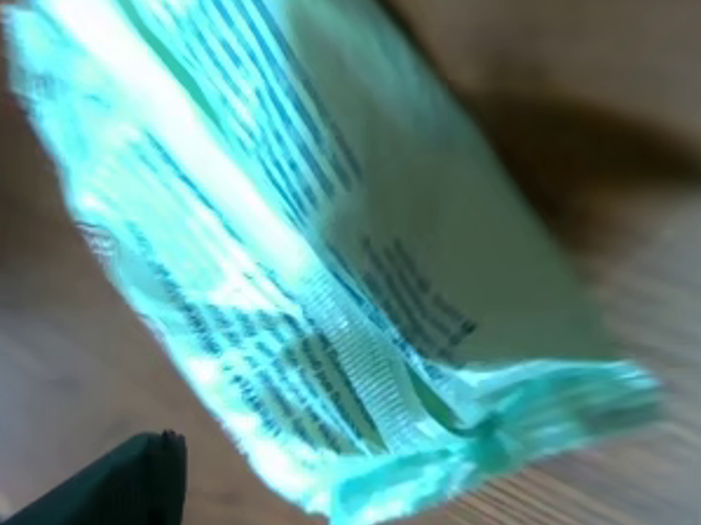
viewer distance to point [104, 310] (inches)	9.5
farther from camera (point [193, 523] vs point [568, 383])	point [193, 523]
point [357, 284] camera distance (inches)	4.2
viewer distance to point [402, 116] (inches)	4.2
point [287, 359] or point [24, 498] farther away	point [24, 498]
